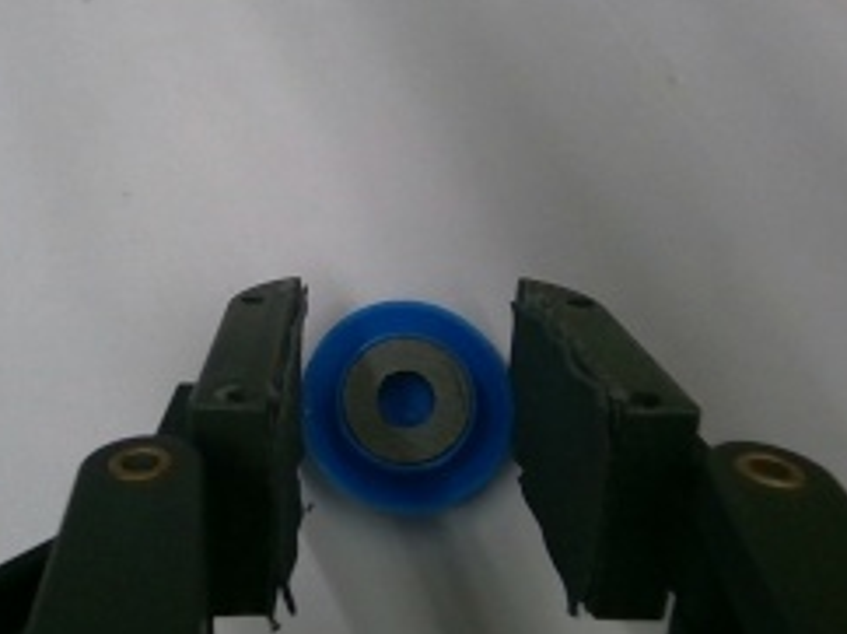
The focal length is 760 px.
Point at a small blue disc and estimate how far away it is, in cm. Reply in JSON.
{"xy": [460, 460], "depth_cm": 10.6}
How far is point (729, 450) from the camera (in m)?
0.07
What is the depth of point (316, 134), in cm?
12.8
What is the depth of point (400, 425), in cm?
10.8
